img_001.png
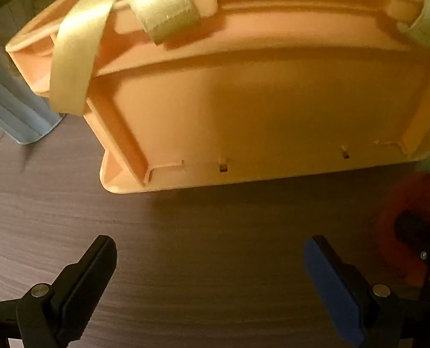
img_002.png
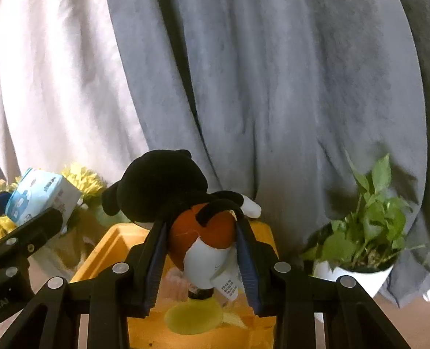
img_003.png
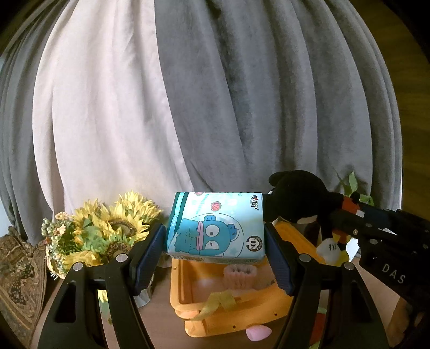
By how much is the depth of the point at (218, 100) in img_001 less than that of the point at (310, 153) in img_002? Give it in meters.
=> 0.183 m
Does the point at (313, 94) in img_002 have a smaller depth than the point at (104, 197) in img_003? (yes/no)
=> yes
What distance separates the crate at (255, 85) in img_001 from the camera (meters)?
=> 0.127 m
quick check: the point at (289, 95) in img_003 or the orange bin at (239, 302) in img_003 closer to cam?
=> the orange bin at (239, 302) in img_003
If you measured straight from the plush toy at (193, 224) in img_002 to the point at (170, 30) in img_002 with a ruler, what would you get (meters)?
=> 0.326 m
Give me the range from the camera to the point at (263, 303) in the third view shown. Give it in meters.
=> 0.215 m
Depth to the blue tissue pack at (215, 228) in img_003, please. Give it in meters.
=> 0.111 m
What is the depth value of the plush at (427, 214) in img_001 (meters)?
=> 0.114 m
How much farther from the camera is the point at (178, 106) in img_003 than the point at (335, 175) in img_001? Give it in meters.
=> 0.173 m
